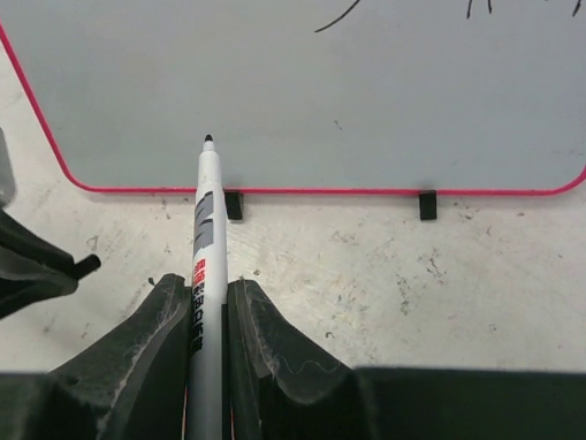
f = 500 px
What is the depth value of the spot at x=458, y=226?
about 435 millimetres
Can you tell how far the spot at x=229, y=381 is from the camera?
about 108 millimetres
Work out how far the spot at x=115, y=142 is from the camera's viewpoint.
about 393 millimetres
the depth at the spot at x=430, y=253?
about 429 millimetres
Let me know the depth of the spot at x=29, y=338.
about 415 millimetres
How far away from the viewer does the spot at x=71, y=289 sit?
about 304 millimetres
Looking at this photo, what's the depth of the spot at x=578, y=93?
about 352 millimetres
